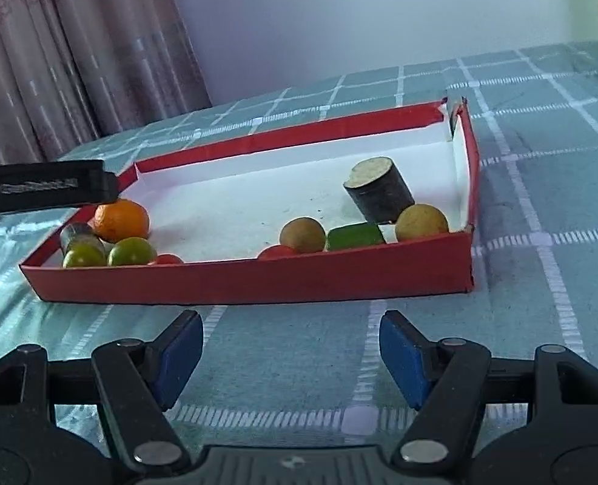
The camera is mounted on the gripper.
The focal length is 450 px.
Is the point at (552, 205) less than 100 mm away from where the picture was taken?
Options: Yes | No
No
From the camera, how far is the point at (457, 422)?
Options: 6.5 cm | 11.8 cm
6.5 cm
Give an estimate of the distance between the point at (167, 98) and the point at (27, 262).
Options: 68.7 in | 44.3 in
44.3 in
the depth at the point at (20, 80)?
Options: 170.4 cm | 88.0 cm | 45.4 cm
88.0 cm
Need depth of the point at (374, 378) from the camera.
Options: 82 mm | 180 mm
180 mm
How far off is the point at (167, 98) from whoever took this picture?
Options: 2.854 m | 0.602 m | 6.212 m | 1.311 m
1.311 m
